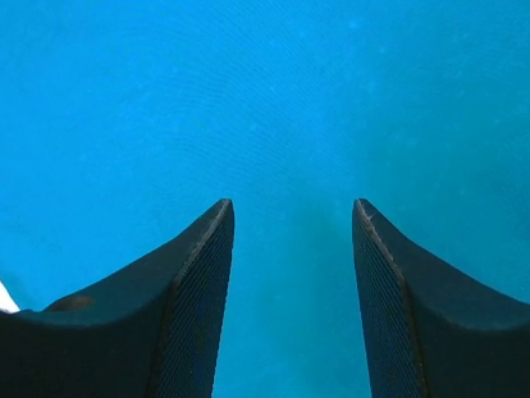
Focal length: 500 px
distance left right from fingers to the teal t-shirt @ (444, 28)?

right: 6.1 centimetres

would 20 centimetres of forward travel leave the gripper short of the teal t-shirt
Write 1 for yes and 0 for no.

0

